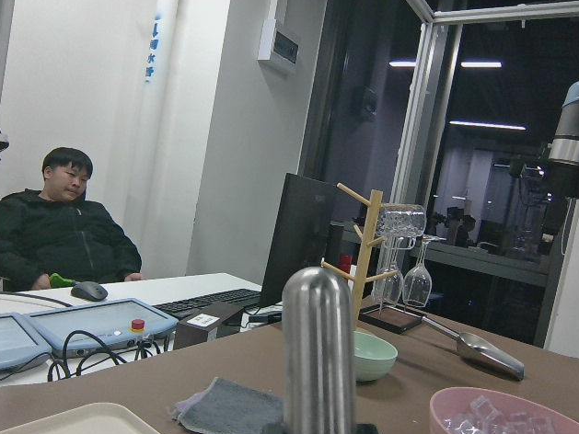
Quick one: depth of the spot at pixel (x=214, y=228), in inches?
Approximately 98.4 inches
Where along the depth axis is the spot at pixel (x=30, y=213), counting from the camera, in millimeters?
Approximately 1880 millimeters
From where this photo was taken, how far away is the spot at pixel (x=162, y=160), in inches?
Approximately 97.5 inches
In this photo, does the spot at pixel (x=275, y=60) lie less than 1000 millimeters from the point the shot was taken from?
Nope
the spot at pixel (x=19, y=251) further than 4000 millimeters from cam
Nope
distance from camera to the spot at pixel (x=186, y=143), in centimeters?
Approximately 239.6 centimeters
